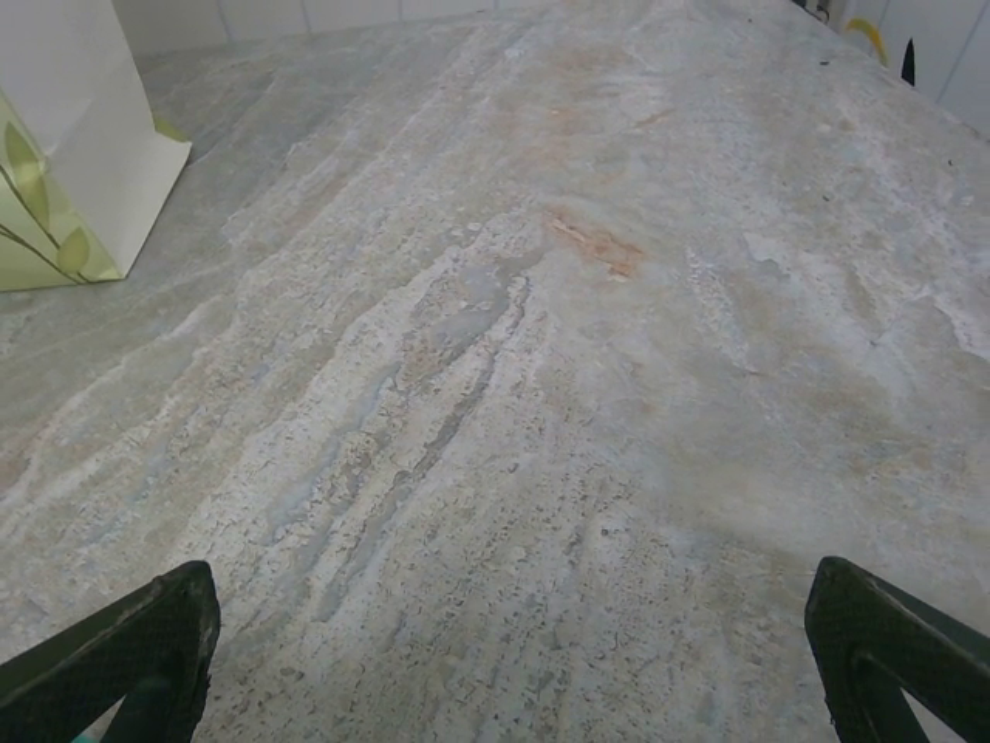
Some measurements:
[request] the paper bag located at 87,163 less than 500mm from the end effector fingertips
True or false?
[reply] true
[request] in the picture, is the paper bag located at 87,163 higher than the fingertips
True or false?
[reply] true
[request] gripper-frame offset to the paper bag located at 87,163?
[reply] left 163mm, up 44mm and forward 170mm
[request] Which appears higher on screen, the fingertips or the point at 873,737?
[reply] the fingertips
